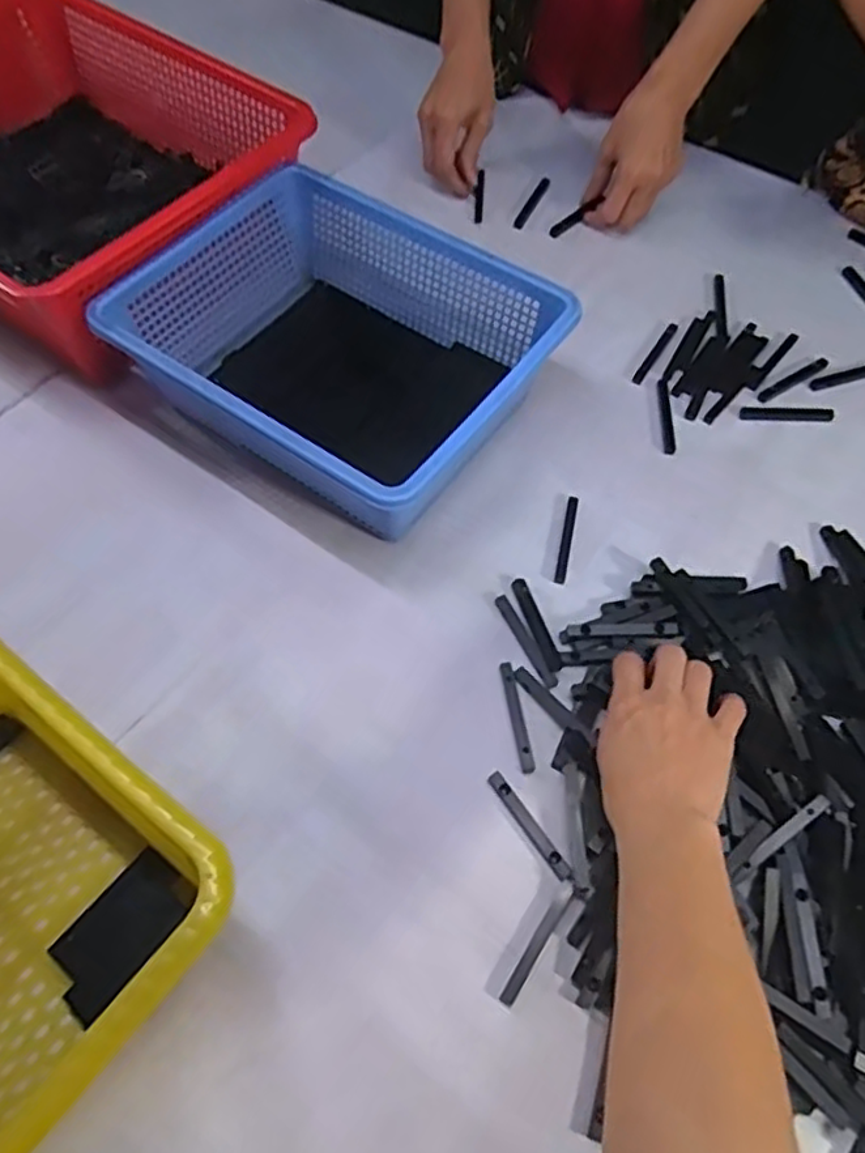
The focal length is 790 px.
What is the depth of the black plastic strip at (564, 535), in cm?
60.5
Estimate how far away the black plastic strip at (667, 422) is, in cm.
66.2
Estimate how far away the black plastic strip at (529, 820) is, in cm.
49.5
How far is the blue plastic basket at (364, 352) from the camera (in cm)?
62.7
